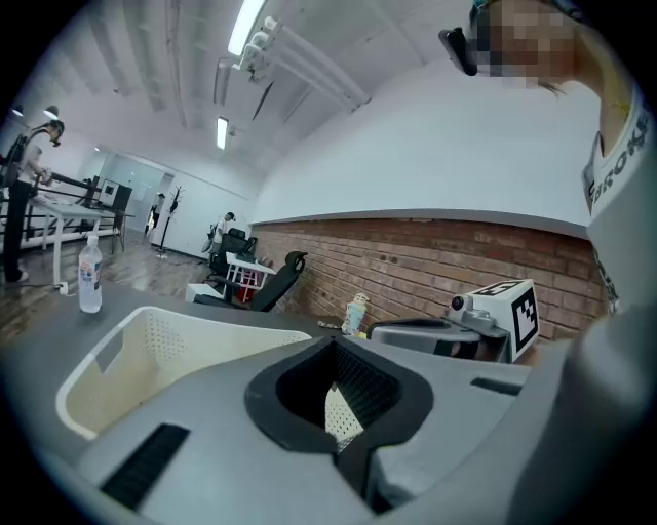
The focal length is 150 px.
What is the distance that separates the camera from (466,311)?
0.459 ft

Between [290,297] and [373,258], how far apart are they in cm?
97.7

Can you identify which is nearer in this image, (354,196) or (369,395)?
(369,395)

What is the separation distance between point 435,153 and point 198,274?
12.974ft

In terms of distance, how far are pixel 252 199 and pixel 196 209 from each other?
162.0 centimetres

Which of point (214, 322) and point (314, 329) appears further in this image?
point (314, 329)

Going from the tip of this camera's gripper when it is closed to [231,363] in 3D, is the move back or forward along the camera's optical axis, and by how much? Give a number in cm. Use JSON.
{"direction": "back", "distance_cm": 4.7}

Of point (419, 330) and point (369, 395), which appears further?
point (419, 330)

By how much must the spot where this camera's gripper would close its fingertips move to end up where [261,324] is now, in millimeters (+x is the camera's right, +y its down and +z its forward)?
(-284, 205, 462)

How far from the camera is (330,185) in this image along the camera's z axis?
123.6cm

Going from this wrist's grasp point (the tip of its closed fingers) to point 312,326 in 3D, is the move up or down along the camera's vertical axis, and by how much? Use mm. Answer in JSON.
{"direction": "down", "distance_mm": 274}

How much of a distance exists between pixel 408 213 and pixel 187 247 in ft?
16.755

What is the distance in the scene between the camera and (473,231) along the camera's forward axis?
528mm

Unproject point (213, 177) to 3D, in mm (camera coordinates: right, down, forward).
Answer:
(-3274, -2333, 3450)

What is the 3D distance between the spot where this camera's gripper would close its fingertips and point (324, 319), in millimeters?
822

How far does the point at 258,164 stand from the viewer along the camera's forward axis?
3824mm

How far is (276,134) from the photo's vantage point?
2.517 m

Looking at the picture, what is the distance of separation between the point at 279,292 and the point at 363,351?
3.250 feet

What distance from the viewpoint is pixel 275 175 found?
3.187m

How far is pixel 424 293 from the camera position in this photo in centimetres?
64.2

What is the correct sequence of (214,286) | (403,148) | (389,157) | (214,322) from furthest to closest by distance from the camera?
1. (214,286)
2. (389,157)
3. (403,148)
4. (214,322)

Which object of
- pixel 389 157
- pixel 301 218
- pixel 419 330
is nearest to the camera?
pixel 419 330

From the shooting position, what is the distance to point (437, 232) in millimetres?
655

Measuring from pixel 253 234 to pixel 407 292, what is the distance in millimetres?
4097

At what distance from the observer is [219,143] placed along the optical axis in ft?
8.292

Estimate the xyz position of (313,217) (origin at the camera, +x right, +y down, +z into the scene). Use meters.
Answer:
(-0.149, -0.396, 1.394)

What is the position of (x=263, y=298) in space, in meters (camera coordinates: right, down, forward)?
(-0.507, 0.292, 1.114)
